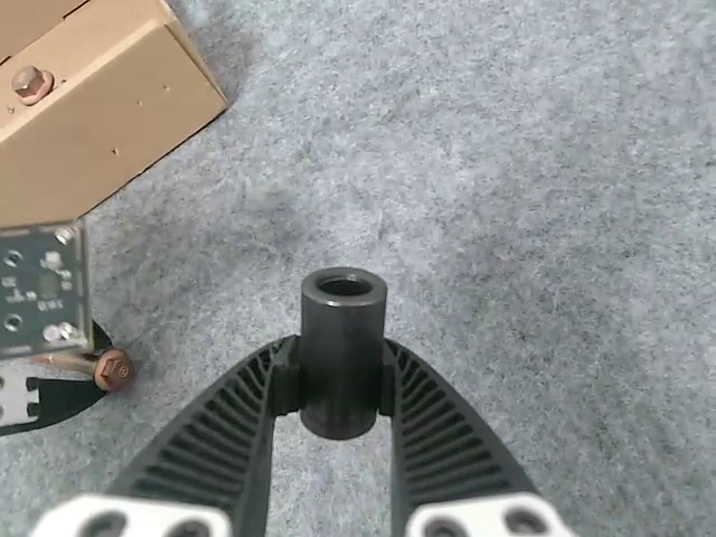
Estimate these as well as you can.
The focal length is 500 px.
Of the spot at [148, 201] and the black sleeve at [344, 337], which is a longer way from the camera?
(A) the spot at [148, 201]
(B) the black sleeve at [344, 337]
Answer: (A)
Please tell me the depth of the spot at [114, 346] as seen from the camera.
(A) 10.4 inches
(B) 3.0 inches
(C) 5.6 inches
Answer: (A)
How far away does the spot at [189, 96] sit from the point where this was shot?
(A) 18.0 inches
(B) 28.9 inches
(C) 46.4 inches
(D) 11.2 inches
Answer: (D)
